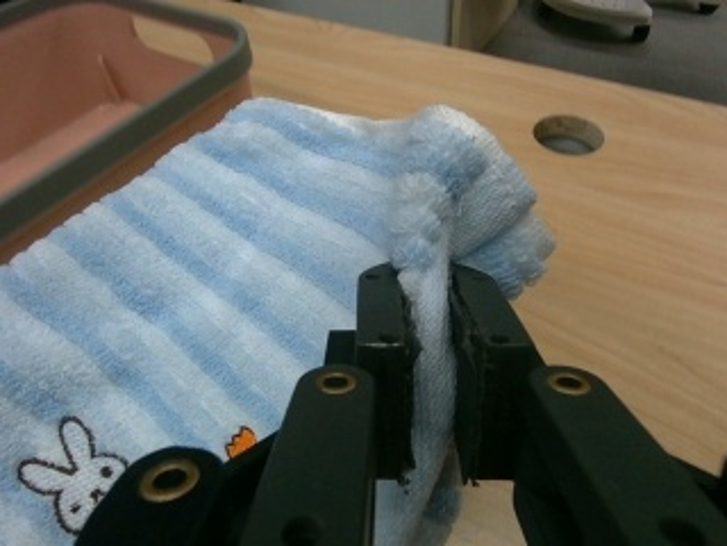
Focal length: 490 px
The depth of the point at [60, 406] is 11.9 cm.
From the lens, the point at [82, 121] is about 39.3 cm away.
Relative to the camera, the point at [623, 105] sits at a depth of 36.4 cm.
